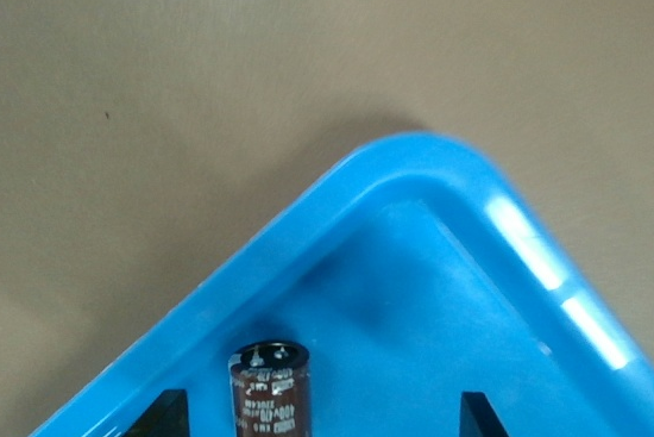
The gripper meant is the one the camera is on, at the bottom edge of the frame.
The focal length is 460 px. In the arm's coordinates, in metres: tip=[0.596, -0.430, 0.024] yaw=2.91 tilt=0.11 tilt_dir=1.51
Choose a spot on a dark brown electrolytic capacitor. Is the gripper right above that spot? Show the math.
Dark brown electrolytic capacitor: at (269, 370)
Going straight down, the gripper lands at: (327, 381)
Gap right in the image ≈ -0.017 m
Gap up in the image ≈ 0.022 m
Image right, in the arm's axes = (cos(yaw), sin(yaw)) = (cos(2.91), sin(2.91)) = (-0.973, 0.230)
Image up, in the arm's axes = (-sin(yaw), cos(yaw)) = (-0.230, -0.973)
Move = gap right · image right + gap up · image up = -0.017 · (-0.973, 0.230) + 0.022 · (-0.230, -0.973) = (0.011, -0.025) m
New position = tip + move = (0.596, -0.430) + (0.011, -0.025) = (0.607, -0.455) m
Distance to move = √(0.011² + (-0.025)²) = 0.027 m
Lined up (within 0.02 m)? 0.027 ≥ 0.02, so no
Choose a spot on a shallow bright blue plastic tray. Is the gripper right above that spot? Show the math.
Shallow bright blue plastic tray: at (425, 289)
Going straight down, the gripper lands at: (327, 381)
Gap right in the image ≈ 0.040 m
Gap up in the image ≈ 0.038 m
Image right, in the arm's axes = (cos(yaw), sin(yaw)) = (cos(2.91), sin(2.91)) = (-0.973, 0.230)
Image up, in the arm's axes = (-sin(yaw), cos(yaw)) = (-0.230, -0.973)
Move = gap right · image right + gap up · image up = 0.040 · (-0.973, 0.230) + 0.038 · (-0.230, -0.973) = (-0.048, -0.028) m
New position = tip + move = (0.596, -0.430) + (-0.048, -0.028) = (0.548, -0.458) m
Distance to move = √((-0.048)² + (-0.028)²) = 0.056 m
Lined up (within 0.02 m)? 0.056 ≥ 0.02, so no
